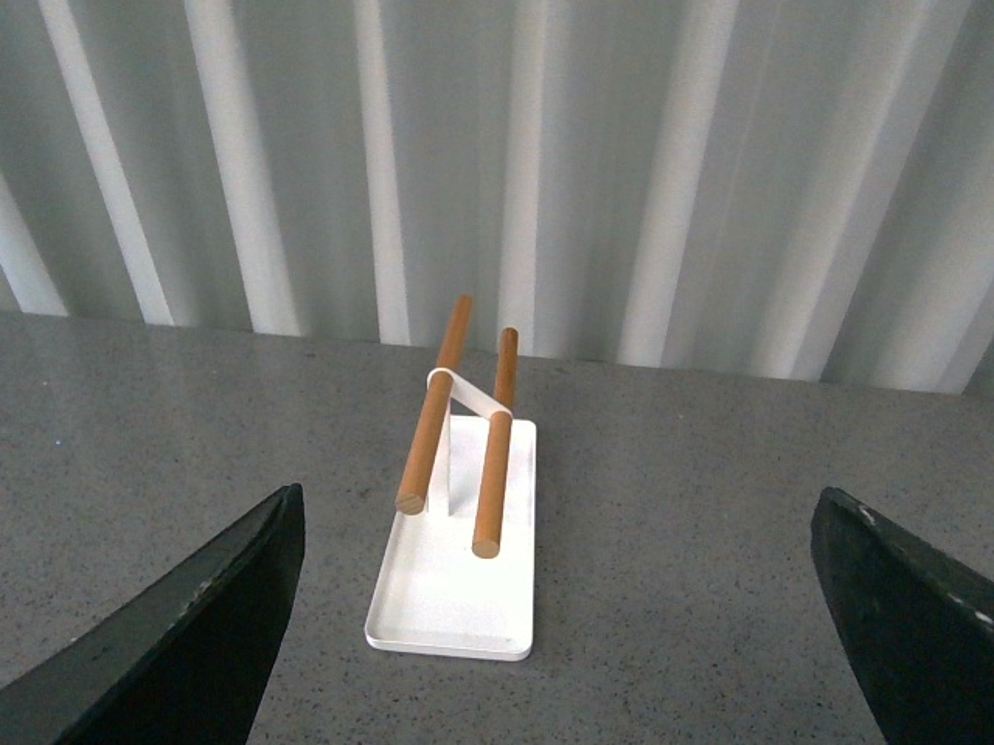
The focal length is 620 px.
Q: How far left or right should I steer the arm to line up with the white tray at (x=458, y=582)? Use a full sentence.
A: The lateral shift required before the jaws line up with the white tray at (x=458, y=582) is 3.5 cm to the left.
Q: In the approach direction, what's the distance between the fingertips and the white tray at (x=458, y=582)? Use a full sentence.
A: Measured along the approach axis, the fingertips are short of the white tray at (x=458, y=582) by 22.8 cm.
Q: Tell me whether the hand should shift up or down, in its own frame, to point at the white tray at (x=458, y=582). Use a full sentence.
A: For pointing at the white tray at (x=458, y=582), the required vertical shift in the gripper frame is down.
